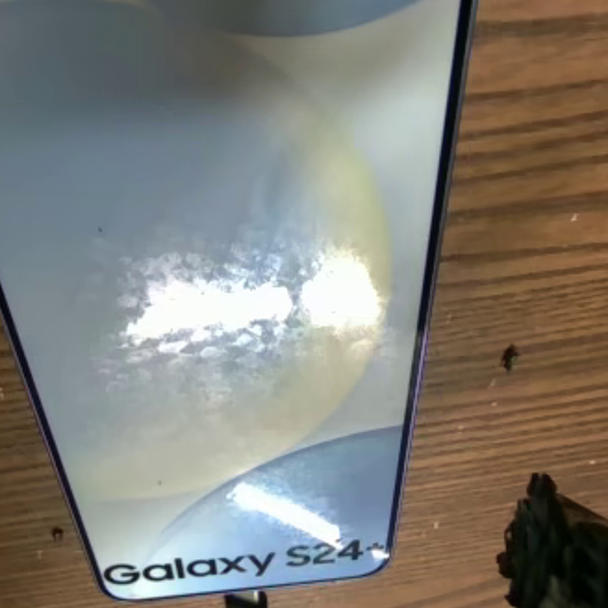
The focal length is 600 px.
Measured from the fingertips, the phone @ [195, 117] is 6 centimeters away.
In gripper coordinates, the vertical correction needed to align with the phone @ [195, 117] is 6 centimeters up.
